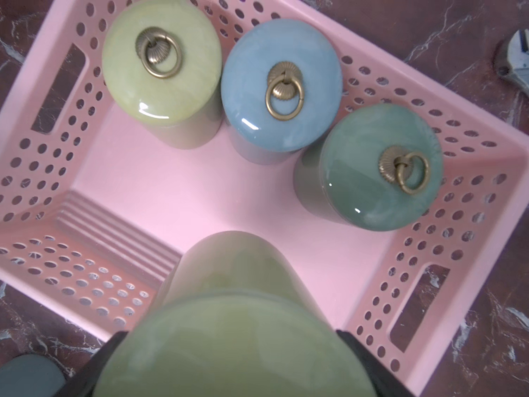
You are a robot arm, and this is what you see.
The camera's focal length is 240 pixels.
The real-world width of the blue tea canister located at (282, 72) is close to 79 millimetres.
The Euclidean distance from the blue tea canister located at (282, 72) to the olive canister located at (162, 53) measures 73 millimetres.
